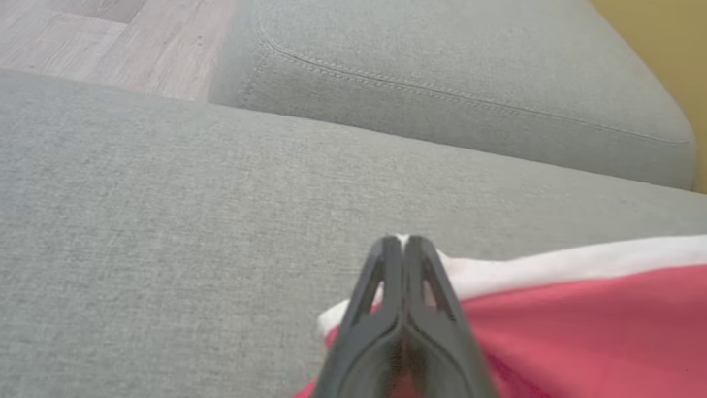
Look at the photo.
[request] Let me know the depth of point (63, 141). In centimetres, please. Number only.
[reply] 24.6
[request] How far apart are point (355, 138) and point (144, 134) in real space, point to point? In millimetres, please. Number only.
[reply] 120
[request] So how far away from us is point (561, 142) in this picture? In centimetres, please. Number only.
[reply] 47.9
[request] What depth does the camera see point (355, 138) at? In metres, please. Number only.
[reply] 0.306
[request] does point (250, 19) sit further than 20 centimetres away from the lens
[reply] yep
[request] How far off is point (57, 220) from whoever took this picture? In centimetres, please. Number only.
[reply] 20.4
